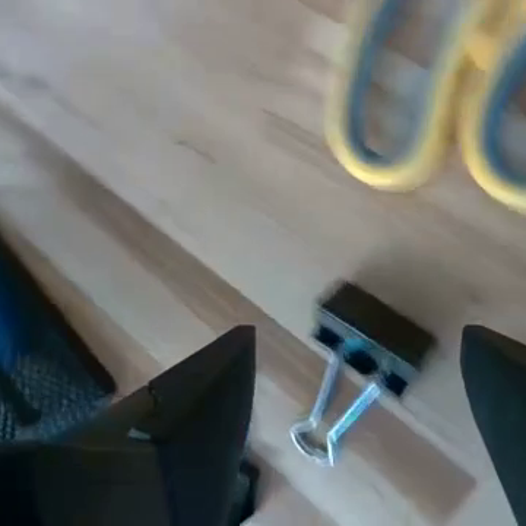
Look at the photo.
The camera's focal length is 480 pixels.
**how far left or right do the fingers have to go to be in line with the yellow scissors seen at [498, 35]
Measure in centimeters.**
right: 3.2 centimeters

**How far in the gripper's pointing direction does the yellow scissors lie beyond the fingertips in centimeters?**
roughly 3.1 centimeters

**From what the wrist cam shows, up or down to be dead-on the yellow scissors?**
up

